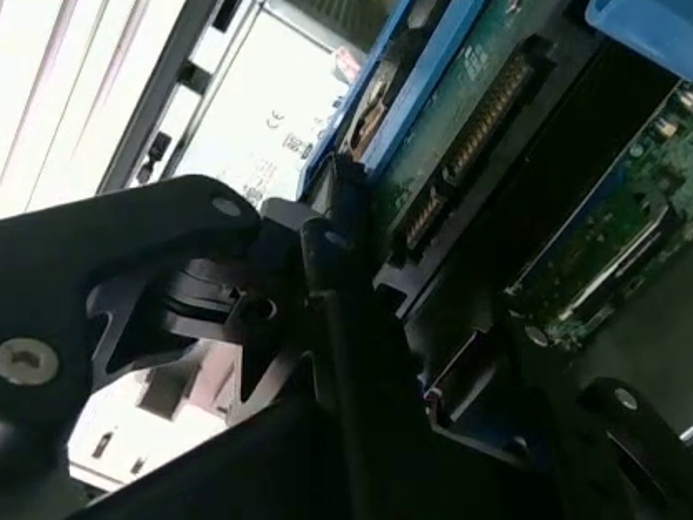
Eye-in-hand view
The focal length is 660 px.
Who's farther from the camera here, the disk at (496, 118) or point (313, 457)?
the disk at (496, 118)
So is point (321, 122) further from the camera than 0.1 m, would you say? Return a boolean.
true
